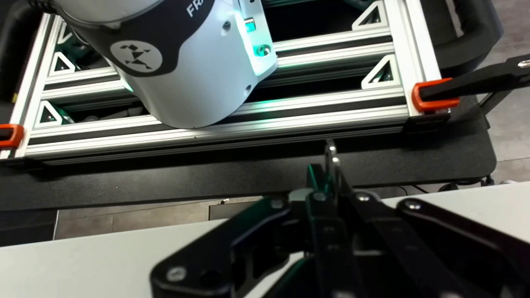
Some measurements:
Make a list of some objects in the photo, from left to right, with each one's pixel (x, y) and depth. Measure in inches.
black orange clamp: [16, 134]; 14.4 in
silver aluminum frame: [18, 116]; 15.2 in
silver aluminum frame: [413, 49]; 12.5 in
black orange clamp: [498, 80]; 10.4 in

